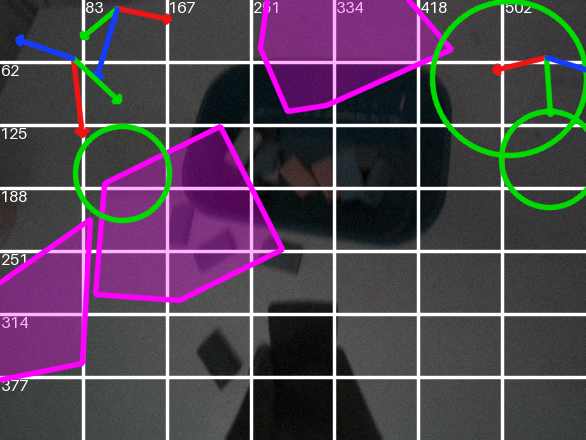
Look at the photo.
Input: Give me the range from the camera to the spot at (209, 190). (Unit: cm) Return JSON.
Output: {"value_cm": 28.4}
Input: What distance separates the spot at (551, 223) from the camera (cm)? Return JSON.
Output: {"value_cm": 23.6}
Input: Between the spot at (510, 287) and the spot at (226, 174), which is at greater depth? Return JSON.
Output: {"value": "spot at (226, 174)"}
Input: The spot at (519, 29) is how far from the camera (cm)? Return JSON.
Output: {"value_cm": 28.9}
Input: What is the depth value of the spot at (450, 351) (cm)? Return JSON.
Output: {"value_cm": 23.1}
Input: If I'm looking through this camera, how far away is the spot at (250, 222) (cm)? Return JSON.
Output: {"value_cm": 23.3}
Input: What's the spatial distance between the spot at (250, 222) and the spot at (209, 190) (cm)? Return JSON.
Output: {"value_cm": 7.9}
